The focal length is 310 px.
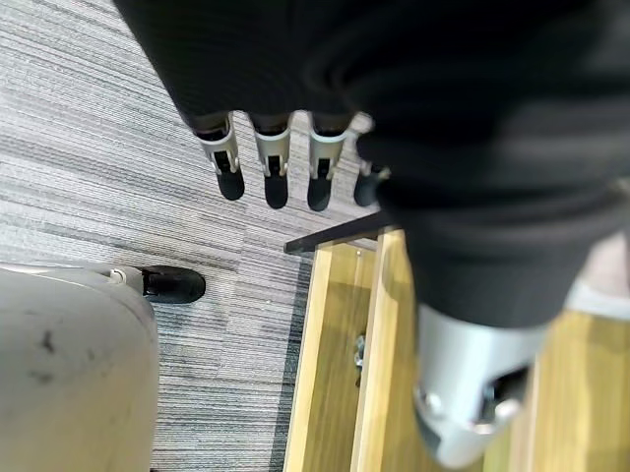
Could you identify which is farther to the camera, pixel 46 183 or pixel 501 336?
pixel 46 183

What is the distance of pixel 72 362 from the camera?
120 mm

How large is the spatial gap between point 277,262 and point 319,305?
13.7 centimetres

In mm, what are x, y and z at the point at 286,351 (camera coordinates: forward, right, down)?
(607, -73, 194)

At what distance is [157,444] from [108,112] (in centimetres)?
55.9

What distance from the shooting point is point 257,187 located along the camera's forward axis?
0.603m

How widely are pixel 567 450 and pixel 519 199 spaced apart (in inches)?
10.37

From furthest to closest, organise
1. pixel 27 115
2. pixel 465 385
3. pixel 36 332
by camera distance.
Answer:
pixel 27 115 → pixel 36 332 → pixel 465 385

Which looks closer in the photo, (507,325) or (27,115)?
(507,325)

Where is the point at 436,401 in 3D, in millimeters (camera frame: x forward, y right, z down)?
(75, 28, 36)

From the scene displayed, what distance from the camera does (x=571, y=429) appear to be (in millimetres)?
218

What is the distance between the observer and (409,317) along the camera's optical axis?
0.371m

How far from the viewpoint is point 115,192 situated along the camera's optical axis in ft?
1.659

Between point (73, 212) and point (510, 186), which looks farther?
point (73, 212)

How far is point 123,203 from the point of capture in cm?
51.0

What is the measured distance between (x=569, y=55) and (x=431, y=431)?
0.273 ft

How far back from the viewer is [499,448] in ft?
0.711

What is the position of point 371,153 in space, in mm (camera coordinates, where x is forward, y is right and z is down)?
(65, 10, -21)

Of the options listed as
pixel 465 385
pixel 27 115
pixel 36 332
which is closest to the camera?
pixel 465 385

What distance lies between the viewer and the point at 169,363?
1.713ft

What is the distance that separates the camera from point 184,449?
0.522 m

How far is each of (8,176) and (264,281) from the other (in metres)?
0.422

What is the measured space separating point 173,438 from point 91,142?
0.510 meters
